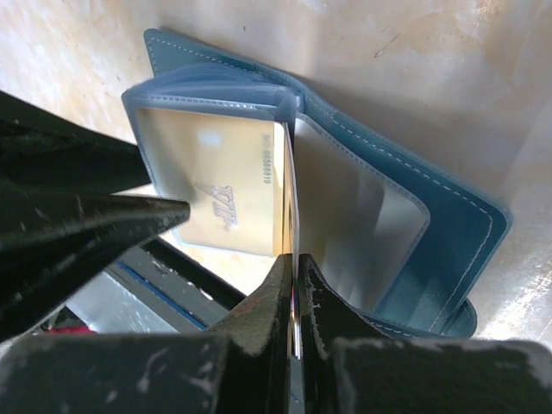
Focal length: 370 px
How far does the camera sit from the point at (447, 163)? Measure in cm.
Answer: It's about 11.2 centimeters away.
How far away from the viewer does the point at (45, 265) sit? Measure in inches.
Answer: Somewhere near 4.9 inches.
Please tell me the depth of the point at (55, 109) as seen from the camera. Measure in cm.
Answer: The depth is 28.9 centimeters.
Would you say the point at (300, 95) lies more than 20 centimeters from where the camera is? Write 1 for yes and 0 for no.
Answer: 0
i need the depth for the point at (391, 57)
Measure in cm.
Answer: Close to 10.5 centimeters.
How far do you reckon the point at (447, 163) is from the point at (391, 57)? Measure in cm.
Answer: That's roughly 3.6 centimeters.
